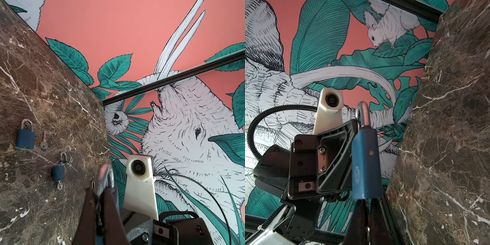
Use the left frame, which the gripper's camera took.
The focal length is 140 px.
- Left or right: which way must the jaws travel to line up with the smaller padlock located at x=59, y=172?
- For the smaller padlock located at x=59, y=172, it's left.
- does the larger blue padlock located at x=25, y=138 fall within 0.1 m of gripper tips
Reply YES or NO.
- NO
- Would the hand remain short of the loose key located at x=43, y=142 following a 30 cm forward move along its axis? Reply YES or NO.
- NO
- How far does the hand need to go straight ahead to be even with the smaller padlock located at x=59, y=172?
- Estimated 20.1 cm.
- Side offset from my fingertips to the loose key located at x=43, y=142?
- It's 14.5 cm left.
